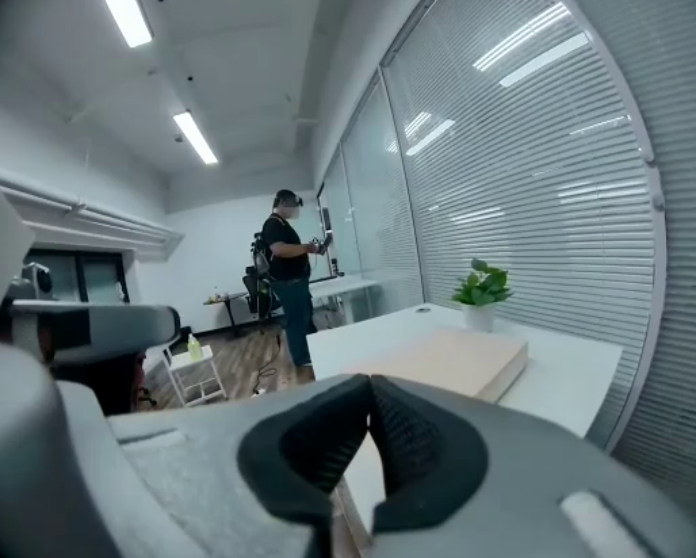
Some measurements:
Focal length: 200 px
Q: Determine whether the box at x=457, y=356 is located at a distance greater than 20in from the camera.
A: No
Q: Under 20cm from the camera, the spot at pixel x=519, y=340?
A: No
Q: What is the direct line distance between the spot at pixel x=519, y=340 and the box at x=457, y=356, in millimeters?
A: 142mm
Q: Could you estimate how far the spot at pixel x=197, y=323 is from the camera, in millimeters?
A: 3633mm
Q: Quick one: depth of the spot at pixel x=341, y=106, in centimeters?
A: 184.5cm
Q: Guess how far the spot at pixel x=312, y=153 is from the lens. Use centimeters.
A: 371.3cm
